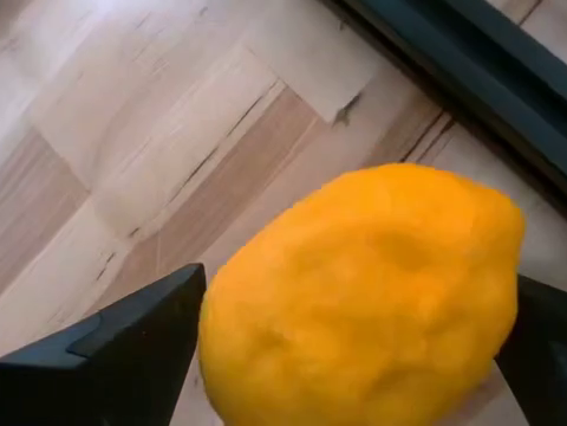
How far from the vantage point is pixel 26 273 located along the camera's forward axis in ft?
0.469

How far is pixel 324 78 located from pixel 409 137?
32mm

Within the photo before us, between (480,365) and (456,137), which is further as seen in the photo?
(456,137)

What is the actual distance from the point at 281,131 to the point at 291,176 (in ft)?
0.047

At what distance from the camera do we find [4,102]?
0.149m

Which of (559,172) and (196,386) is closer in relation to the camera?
(559,172)

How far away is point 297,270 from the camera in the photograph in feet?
0.234

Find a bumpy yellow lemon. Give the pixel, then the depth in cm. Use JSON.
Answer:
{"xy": [362, 295], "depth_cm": 6.8}

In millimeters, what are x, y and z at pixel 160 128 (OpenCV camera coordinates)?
(-41, -28, 132)

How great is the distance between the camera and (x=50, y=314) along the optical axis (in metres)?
0.139

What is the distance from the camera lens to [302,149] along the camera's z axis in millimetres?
118

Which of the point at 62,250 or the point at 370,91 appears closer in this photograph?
the point at 370,91

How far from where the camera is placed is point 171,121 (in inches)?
5.14

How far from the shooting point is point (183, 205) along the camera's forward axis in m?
0.128

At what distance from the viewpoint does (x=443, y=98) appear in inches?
4.18

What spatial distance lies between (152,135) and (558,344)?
0.126 m

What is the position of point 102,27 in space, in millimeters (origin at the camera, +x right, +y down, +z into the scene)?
(-64, -65, 139)

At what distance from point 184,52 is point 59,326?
10.3 centimetres
